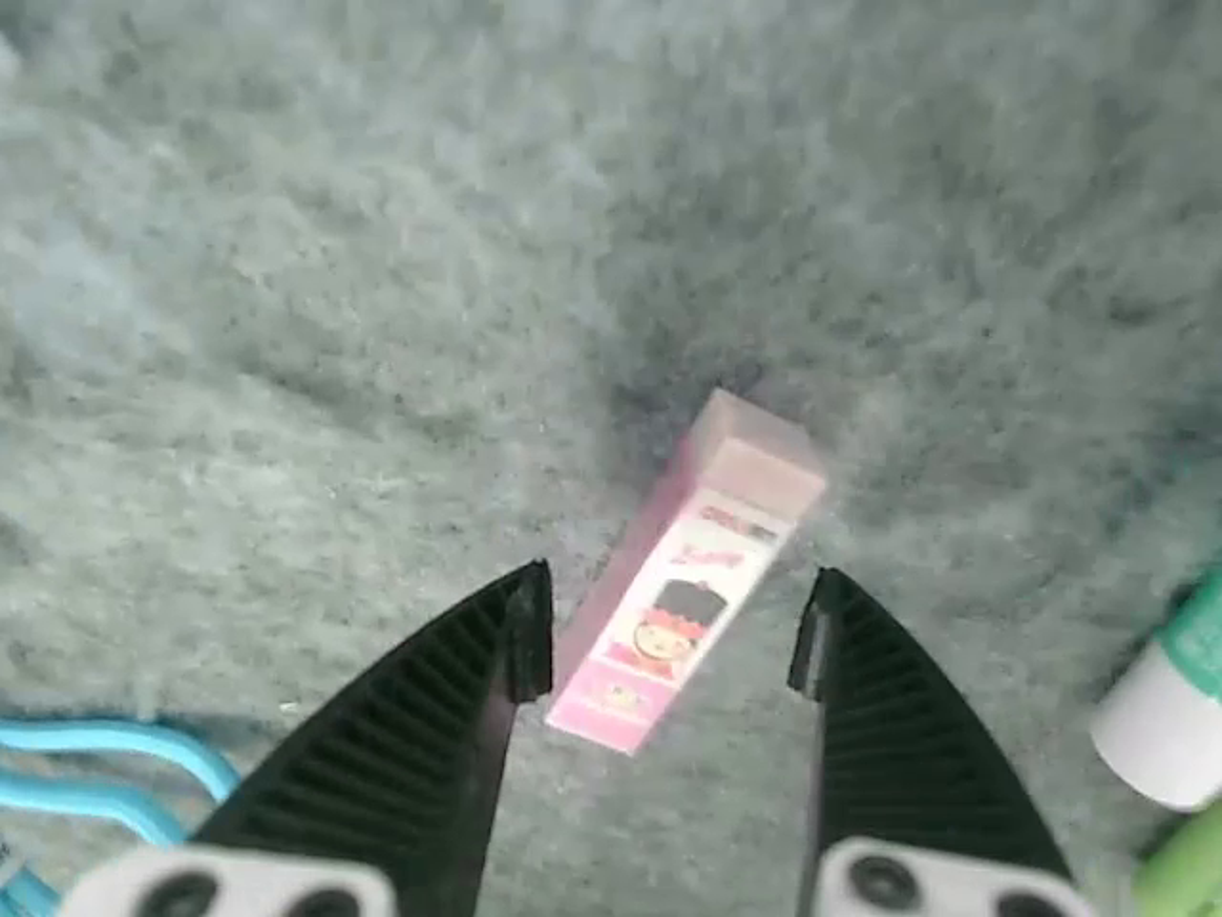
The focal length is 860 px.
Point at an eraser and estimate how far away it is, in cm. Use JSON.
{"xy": [686, 572], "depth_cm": 12.3}
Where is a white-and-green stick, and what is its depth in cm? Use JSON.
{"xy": [1161, 719], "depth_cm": 14.1}
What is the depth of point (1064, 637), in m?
0.146
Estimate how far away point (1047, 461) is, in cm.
12.9
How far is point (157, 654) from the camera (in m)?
0.157
